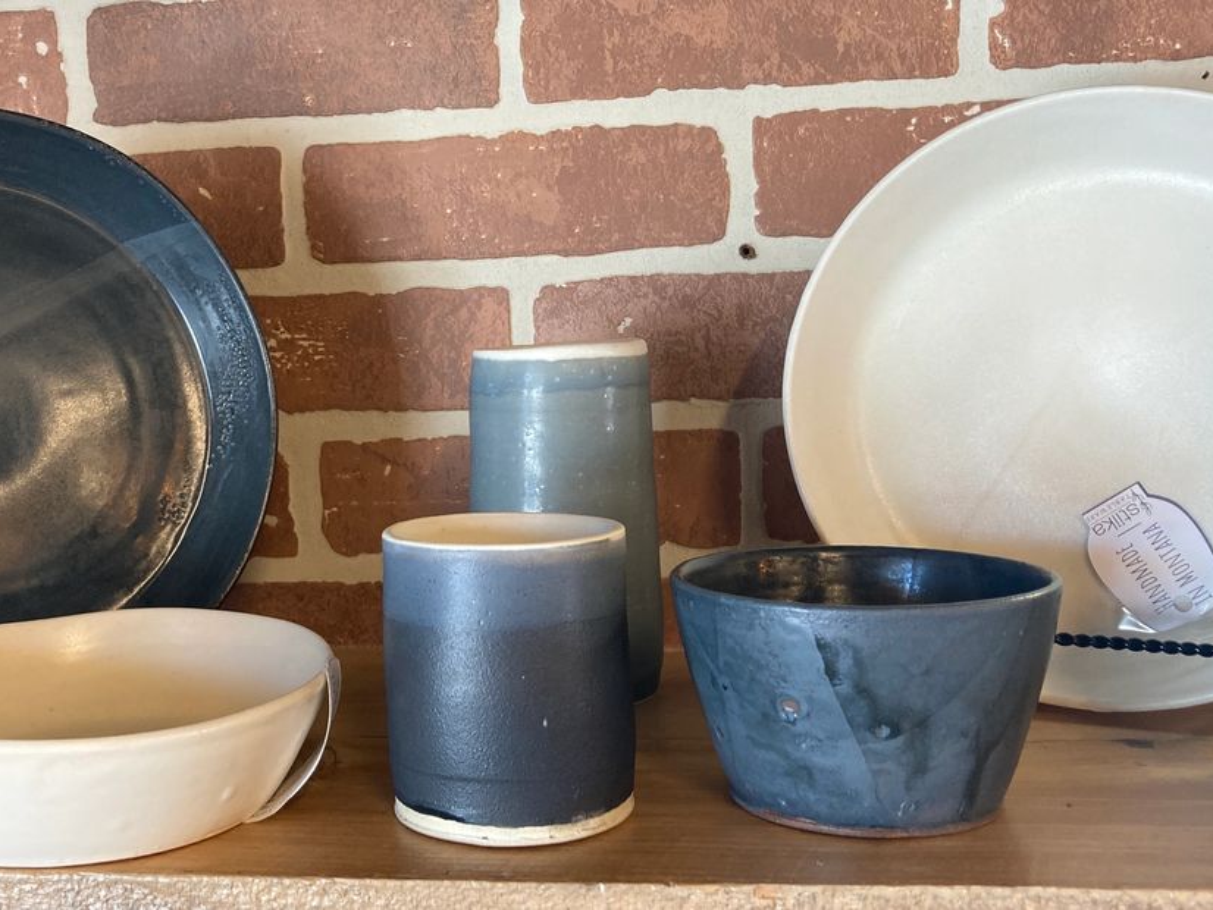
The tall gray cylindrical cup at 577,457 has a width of 7.9 cm.
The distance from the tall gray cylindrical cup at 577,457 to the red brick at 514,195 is 16.6 cm.
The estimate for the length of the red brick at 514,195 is 19.2 cm.
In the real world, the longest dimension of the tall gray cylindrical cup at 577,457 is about 14.5 cm.
